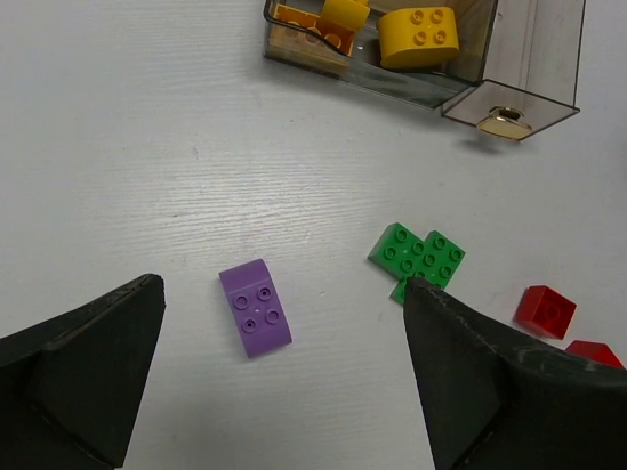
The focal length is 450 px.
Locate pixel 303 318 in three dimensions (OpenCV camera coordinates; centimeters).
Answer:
(-0.8, 6.3, 33.6)

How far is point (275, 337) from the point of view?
0.964 feet

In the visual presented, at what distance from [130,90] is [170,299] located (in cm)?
16.0

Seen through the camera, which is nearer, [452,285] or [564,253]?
[452,285]

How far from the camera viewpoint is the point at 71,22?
1.083 ft

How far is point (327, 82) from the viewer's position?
0.37 meters

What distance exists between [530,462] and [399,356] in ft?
0.93

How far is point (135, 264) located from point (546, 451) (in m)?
0.30

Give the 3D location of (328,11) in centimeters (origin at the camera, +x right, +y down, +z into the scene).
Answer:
(1.1, -16.2, 32.5)

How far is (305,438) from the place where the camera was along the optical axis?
1.062ft

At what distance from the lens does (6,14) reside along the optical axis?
321 mm

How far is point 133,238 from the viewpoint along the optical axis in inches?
12.52

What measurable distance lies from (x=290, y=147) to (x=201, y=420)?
212mm

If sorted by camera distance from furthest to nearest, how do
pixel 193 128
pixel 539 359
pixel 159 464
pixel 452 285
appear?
pixel 452 285, pixel 193 128, pixel 159 464, pixel 539 359

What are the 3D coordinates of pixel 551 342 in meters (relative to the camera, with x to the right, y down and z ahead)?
(0.196, 0.089, 0.374)

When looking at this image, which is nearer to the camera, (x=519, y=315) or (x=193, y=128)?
(x=193, y=128)

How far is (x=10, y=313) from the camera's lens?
0.968ft

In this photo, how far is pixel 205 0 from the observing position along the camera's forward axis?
35.4 centimetres

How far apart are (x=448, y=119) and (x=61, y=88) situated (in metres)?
0.31

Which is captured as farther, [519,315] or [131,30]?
[519,315]

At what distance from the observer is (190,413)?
310 mm

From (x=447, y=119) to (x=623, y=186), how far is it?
0.18 m

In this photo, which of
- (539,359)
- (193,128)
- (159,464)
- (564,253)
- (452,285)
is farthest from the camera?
(564,253)
